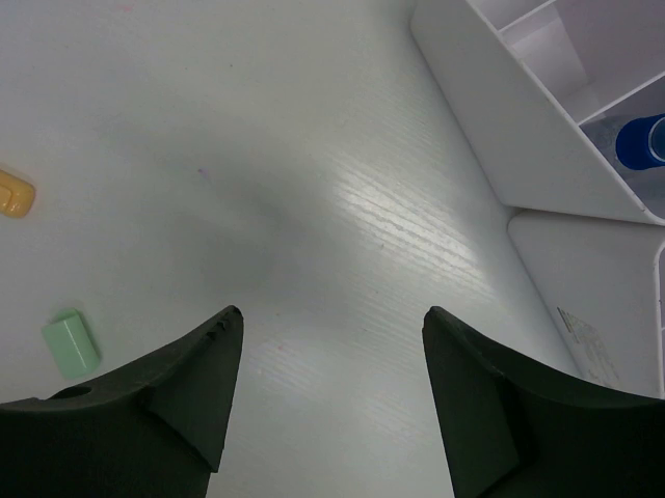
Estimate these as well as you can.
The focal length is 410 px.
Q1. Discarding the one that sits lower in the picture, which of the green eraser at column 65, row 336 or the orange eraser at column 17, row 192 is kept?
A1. The orange eraser

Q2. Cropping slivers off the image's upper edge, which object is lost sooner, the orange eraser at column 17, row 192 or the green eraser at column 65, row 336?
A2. The orange eraser

